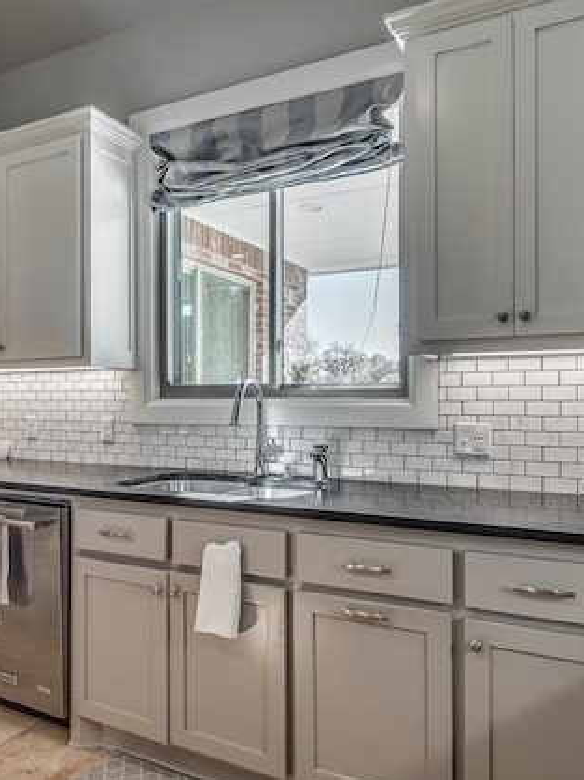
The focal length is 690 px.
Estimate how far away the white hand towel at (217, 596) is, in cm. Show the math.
Opposite edges: (229, 540), (219, 637)
Physical span ≈ 29.2 cm
Span in the image = √((229 − 219)² + (637 − 540)²) = 98 px
Distance from the camera = focal length × physical span ÷ span in the image = 690 × 29.2 ÷ 98 = 205.6 cm
